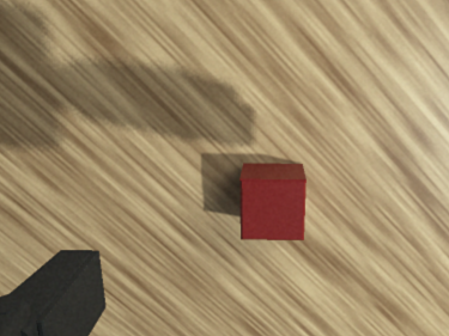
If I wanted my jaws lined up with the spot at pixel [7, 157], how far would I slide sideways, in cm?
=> 13.7 cm to the left.
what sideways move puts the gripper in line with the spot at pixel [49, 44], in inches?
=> 4.3 in to the left.
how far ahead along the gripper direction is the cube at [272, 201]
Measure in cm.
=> Approximately 8.5 cm.
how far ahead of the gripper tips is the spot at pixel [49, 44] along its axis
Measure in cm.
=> Approximately 11.5 cm.
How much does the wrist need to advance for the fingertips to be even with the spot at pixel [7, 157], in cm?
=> Approximately 11.5 cm.
